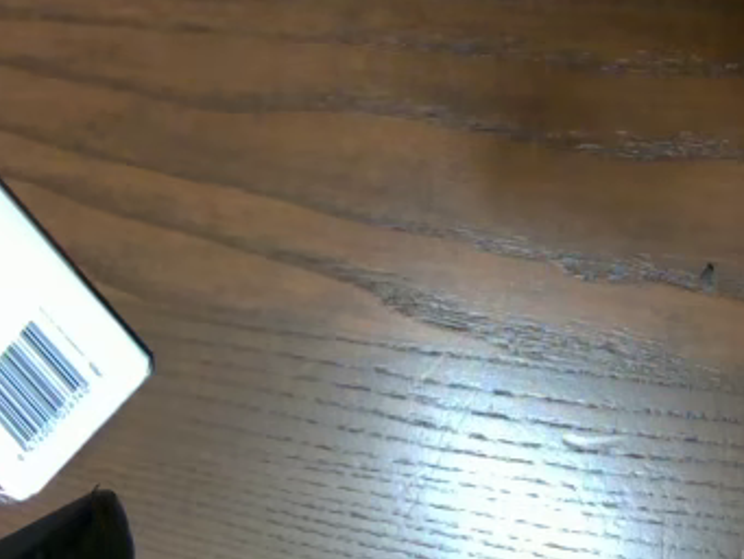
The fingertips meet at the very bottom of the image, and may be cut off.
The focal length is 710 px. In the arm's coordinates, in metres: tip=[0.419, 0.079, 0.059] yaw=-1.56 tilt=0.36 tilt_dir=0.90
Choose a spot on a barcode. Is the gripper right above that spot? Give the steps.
Barcode: pixel (31, 385)
Going straight down, the gripper lands at: (555, 390)
Error right in the image ≈ -0.148 m
Error up in the image ≈ -0.014 m
Image right, in the arm's axes = (cos(yaw), sin(yaw)) = (cos(-1.56), sin(-1.56)) = (0.011, -1.000)
Image up, in the arm's axes = (-sin(yaw), cos(yaw)) = (1.000, 0.011)
Move = error right × image right + error up × image up = -0.148 × (0.011, -1.000) + (-0.014) × (1.000, 0.011) = (-0.016, 0.148) m
New position = tip + move = (0.419, 0.079) + (-0.016, 0.148) = (0.403, 0.227) m
Length of the move = √((-0.016)² + 0.148²) = 0.149 m
Lined up (within 0.02 m)? 0.149 ≥ 0.02, so no
